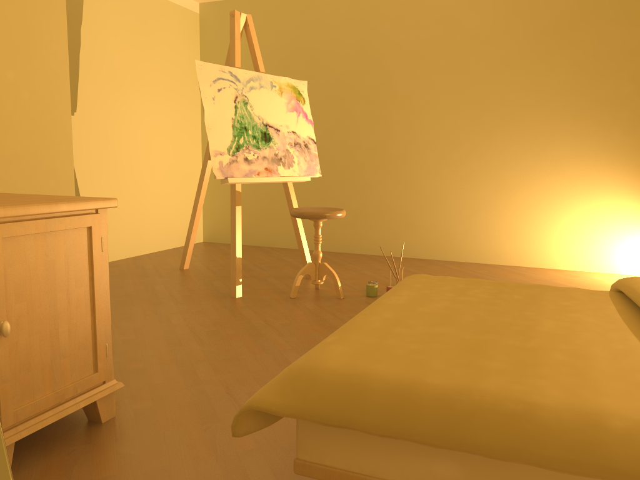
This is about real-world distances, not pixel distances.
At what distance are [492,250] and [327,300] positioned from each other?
6.37ft

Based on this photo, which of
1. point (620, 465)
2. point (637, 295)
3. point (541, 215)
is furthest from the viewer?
point (541, 215)

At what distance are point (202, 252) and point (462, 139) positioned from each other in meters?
2.53

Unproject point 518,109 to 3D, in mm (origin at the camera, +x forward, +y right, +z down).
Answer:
(4500, 1611, -1058)

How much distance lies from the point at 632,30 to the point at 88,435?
445 cm

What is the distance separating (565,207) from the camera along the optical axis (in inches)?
175

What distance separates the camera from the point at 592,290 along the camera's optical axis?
184cm

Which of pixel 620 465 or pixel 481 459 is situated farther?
pixel 481 459

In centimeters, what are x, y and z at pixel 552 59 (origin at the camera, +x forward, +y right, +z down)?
(436, 183, -142)

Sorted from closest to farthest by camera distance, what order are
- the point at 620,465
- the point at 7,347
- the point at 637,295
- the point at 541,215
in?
the point at 620,465 < the point at 7,347 < the point at 637,295 < the point at 541,215

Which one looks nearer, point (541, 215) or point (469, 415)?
point (469, 415)

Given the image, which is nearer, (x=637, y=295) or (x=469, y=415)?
(x=469, y=415)

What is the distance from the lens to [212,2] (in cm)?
546

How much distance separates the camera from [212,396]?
6.54ft

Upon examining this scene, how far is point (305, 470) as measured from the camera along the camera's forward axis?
1.18 metres

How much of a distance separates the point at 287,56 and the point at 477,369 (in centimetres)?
460

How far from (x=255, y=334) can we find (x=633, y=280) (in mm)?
1666

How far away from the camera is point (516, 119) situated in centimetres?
452

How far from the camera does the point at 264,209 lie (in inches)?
217

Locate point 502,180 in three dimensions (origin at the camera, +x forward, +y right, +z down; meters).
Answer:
(4.62, 1.52, -0.49)

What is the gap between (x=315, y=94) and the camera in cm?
516

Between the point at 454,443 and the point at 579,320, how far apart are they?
707 millimetres

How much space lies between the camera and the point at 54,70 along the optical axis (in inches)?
91.9
